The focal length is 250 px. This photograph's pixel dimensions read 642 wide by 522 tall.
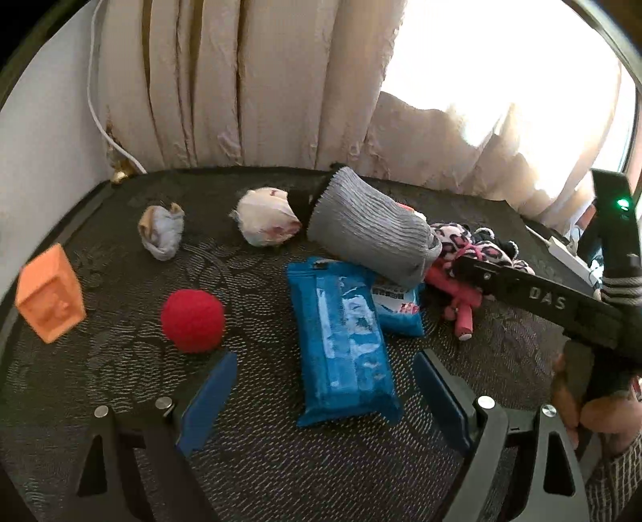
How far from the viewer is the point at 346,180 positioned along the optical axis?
14.5 centimetres

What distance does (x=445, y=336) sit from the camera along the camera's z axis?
0.588 ft

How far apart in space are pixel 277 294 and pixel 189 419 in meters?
0.130

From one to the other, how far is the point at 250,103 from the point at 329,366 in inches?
14.12

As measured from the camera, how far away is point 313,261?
16.7cm

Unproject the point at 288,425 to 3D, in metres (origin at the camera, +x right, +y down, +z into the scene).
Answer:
(-0.020, 0.079, 0.119)

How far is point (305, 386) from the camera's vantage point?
124 millimetres

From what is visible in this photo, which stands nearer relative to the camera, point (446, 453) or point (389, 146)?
point (446, 453)

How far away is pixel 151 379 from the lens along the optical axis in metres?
0.119

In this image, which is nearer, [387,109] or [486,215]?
[387,109]

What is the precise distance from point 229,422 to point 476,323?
0.212 m

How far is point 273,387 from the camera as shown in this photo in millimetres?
135

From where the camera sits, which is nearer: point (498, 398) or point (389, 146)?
point (498, 398)

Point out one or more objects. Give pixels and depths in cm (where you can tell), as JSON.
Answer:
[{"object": "red ball", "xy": [192, 321], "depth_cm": 12.0}, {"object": "blue pack", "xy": [345, 341], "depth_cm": 12.9}, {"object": "orange cube", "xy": [50, 298]}, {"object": "grey sock roll", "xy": [369, 237], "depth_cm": 13.9}, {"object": "dark patterned floor", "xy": [120, 249], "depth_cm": 18.9}]

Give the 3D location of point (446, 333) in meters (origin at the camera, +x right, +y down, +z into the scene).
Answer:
(0.100, 0.042, 0.182)

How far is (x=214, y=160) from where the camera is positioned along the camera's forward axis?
344 millimetres

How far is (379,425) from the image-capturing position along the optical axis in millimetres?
126

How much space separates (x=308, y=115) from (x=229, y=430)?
1.253 ft
